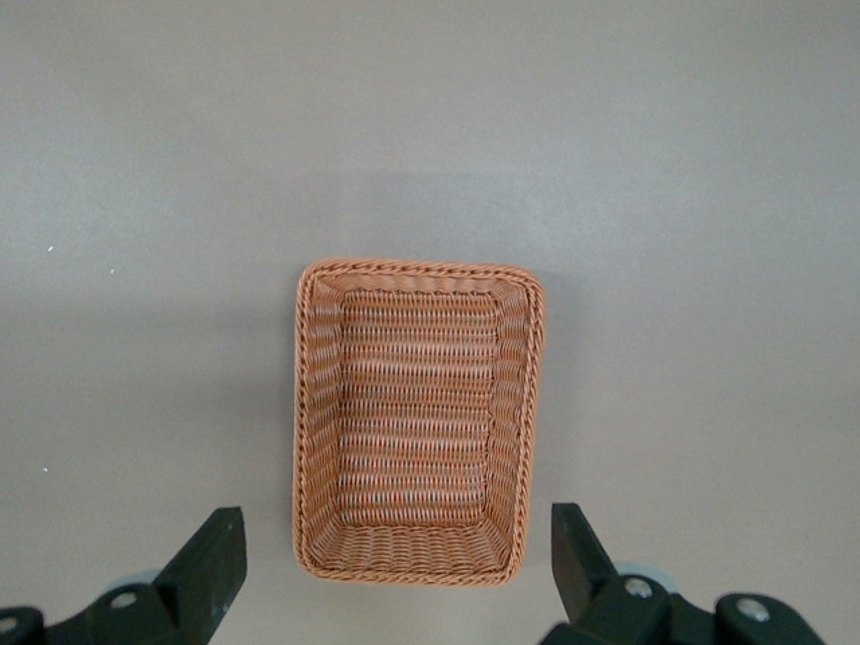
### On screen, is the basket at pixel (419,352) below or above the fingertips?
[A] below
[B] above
B

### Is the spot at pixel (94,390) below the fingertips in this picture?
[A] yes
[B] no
B

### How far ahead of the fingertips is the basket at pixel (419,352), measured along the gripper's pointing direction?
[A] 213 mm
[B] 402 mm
B

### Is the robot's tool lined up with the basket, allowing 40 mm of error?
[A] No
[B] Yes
B

